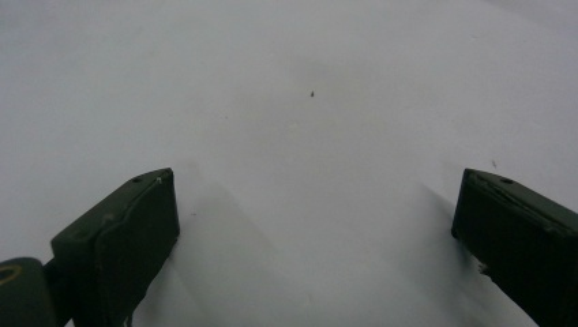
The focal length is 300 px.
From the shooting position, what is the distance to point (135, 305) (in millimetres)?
66

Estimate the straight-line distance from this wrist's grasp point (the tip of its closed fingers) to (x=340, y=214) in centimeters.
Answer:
1.8

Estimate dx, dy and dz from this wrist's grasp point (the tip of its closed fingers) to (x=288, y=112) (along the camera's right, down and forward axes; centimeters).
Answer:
(-0.9, -2.9, 0.6)

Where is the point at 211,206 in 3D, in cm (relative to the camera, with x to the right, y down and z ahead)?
(-2.6, 1.4, 10.1)

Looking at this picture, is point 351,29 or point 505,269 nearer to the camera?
point 505,269

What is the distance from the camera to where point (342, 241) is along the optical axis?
9.5cm

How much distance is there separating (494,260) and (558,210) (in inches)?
0.74

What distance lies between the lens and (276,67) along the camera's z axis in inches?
5.10

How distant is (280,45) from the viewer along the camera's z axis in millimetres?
136

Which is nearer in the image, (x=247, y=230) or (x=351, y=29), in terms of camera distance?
(x=247, y=230)

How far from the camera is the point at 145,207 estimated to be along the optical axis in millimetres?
70

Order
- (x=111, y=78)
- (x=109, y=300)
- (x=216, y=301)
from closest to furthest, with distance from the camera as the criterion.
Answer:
(x=109, y=300), (x=216, y=301), (x=111, y=78)

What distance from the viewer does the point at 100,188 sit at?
0.342 ft

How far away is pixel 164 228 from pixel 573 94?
163 millimetres

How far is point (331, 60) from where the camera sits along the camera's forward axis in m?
0.131

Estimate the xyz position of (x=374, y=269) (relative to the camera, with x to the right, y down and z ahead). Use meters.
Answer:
(0.027, 0.032, 0.091)

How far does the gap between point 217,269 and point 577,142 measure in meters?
0.139

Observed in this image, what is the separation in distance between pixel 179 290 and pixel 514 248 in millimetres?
90

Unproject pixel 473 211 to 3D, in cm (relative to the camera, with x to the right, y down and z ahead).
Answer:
(5.0, 1.3, 7.9)

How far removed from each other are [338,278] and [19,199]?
11.2 cm

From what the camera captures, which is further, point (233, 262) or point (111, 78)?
point (111, 78)

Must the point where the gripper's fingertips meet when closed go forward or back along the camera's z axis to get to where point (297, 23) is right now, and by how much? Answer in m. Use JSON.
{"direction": "forward", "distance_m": 0.030}

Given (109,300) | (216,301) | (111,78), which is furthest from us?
(111,78)

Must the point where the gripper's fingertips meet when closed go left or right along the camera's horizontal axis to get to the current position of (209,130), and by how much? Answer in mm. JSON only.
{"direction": "left", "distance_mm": 40}

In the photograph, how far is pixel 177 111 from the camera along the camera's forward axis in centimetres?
11.9

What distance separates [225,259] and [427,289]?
6.2cm

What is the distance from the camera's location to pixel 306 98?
12.1cm
